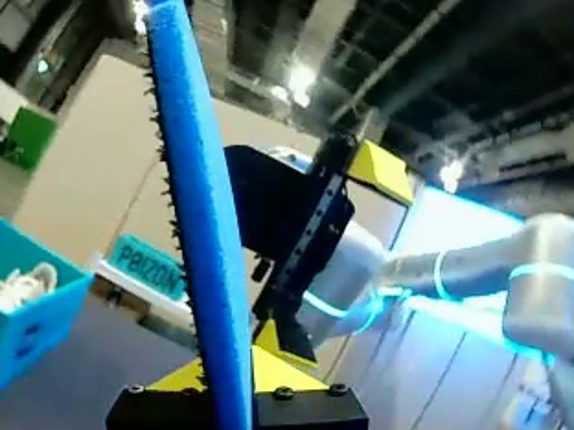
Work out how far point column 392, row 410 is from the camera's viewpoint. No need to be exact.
~89 in
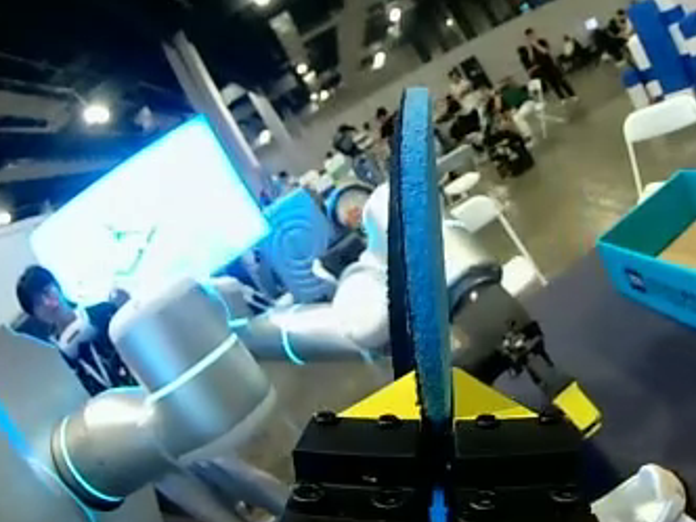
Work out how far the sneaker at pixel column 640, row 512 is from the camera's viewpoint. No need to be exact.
~14 in
